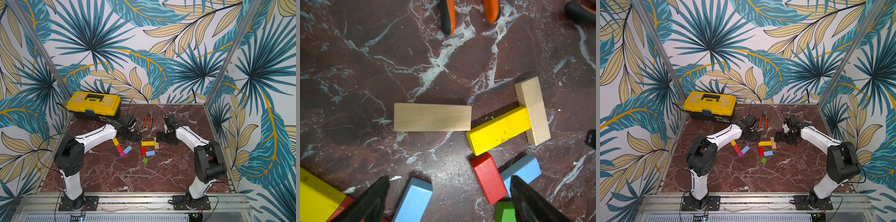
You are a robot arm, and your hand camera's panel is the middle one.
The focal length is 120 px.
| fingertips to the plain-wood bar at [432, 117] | 2.7 in |
